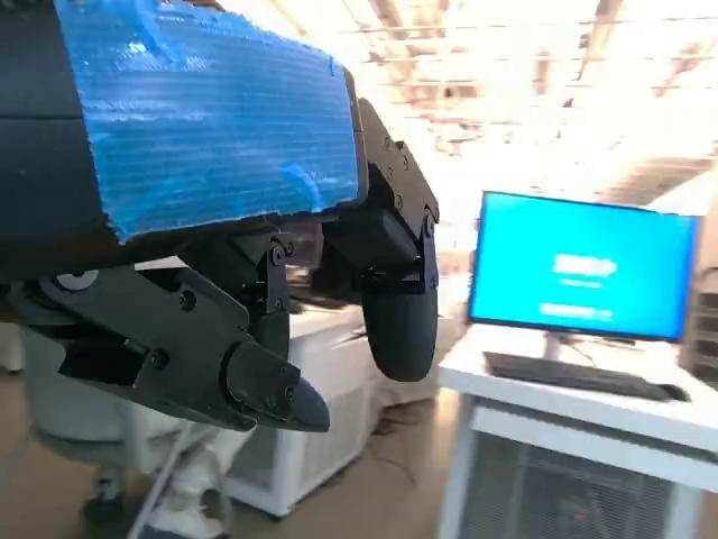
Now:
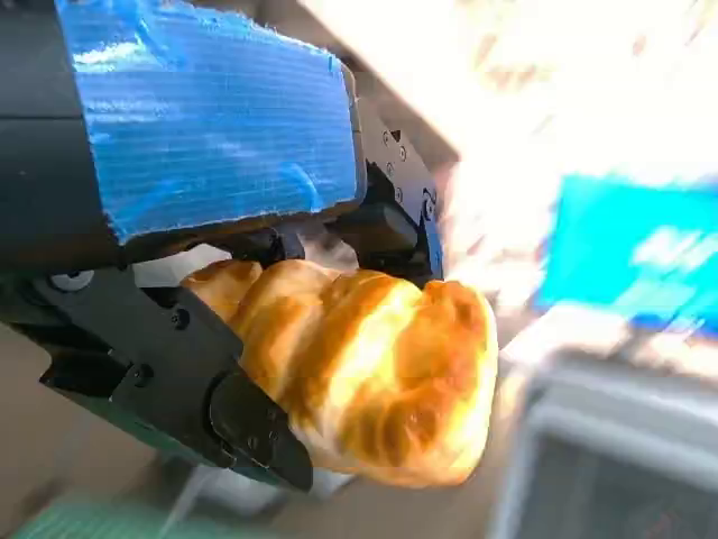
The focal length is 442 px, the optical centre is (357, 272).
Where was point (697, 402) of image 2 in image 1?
[608, 396]
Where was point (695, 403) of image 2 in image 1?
[606, 397]
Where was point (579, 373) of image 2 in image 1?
[510, 378]
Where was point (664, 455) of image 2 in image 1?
[584, 445]
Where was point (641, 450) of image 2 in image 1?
[565, 443]
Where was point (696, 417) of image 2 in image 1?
[607, 409]
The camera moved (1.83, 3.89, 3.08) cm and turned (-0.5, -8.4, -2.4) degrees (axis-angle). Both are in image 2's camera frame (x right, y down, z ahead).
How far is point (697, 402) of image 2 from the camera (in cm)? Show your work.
Same point in image 1: (608, 396)
Lens distortion: small
Corrected for the turn = (608, 396) rotated by (0.5, 8.4, 2.4) degrees = (695, 417)
Disparity in y = 417 − 402 = 15 px
Pixels from centre = 417 − 272 = 145 px
Depth = (focal length × move down − pixels from centre × move ahead) / disparity = (442 × 3.89 − 145 × 3.08) / 15 = (1719.38 − 446.6) / 15 = 1272.78 / 15 = 84.9 cm
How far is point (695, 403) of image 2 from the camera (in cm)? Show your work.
Same point in image 1: (606, 397)
Lens distortion: small
Corrected for the turn = (606, 397) rotated by (0.5, 8.4, 2.4) degrees = (693, 418)
Disparity in y = 418 − 403 = 15 px
Pixels from centre = 418 − 272 = 146 px
Depth = (focal length × move down − pixels from centre × move ahead) / disparity = (442 × 3.89 − 146 × 3.08) / 15 = (1719.38 − 449.68) / 15 = 1269.7 / 15 = 84.6 cm
